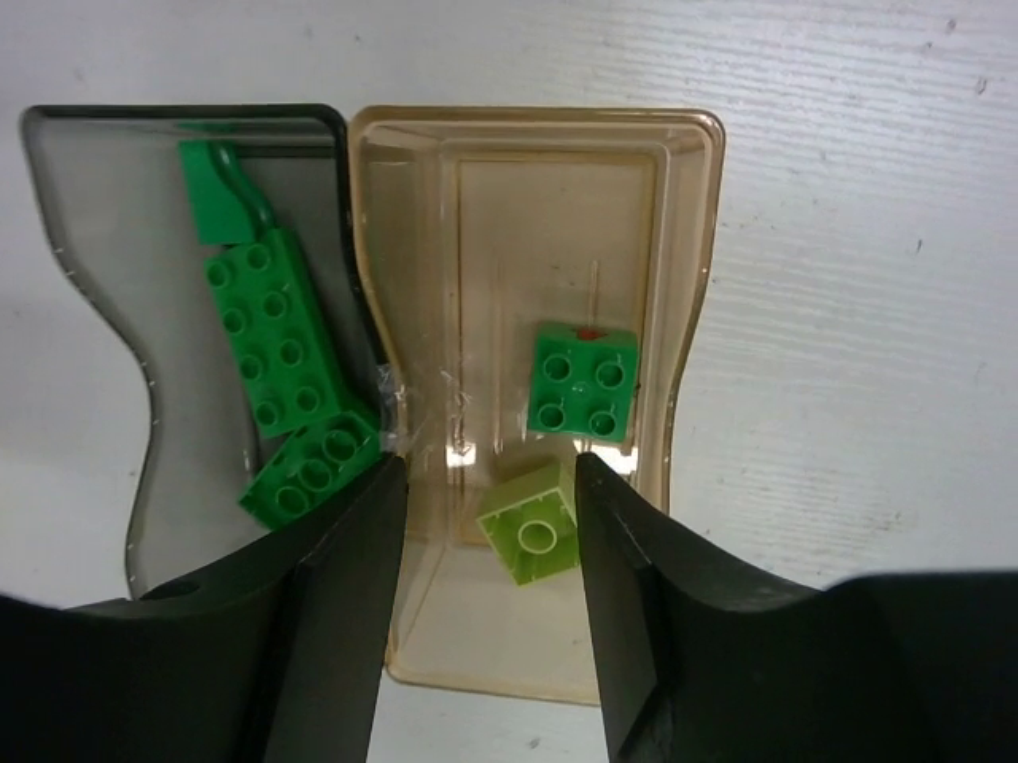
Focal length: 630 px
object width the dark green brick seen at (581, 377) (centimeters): 3.1
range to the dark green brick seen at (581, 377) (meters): 0.192
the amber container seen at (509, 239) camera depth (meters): 0.205
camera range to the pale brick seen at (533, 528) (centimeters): 21.4
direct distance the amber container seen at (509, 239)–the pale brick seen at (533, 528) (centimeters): 9.7
